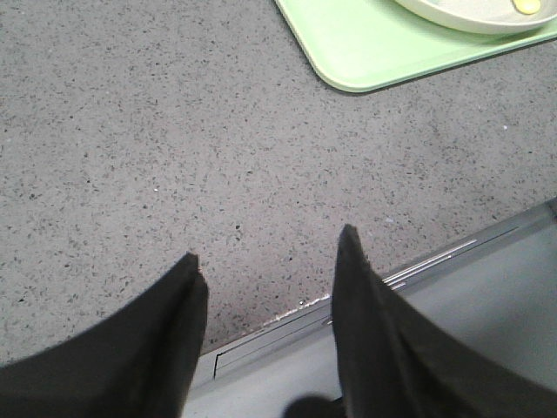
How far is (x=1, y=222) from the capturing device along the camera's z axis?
0.26 metres

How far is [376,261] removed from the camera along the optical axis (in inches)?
11.02

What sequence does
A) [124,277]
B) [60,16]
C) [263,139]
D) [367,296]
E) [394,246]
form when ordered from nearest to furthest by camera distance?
[367,296]
[124,277]
[394,246]
[263,139]
[60,16]

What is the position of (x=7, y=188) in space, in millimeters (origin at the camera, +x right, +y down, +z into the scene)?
(-170, -1, 269)

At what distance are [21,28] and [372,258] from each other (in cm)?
31.0

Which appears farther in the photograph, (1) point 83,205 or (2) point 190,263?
(1) point 83,205

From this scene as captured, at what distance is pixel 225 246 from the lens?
0.889 feet

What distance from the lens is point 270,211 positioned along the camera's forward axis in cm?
28.6

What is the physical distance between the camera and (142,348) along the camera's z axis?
0.07m

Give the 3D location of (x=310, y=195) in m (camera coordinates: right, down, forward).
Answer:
(0.021, 0.004, 0.295)

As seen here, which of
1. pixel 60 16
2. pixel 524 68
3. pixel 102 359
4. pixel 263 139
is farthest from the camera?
pixel 524 68

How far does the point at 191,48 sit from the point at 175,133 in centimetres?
8.1

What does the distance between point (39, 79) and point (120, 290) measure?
16.8 cm

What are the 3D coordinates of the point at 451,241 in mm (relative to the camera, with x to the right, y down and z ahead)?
(118, 36, 293)

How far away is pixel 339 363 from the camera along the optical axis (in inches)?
4.79

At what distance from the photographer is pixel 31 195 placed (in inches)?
10.58

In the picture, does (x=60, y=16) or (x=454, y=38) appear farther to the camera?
(x=454, y=38)

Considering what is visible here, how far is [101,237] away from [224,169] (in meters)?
0.09

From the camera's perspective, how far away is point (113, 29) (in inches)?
13.30

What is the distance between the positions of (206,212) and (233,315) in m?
0.07

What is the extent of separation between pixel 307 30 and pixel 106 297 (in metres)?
0.26

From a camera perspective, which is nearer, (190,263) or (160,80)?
(190,263)

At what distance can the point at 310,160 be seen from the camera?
308 mm
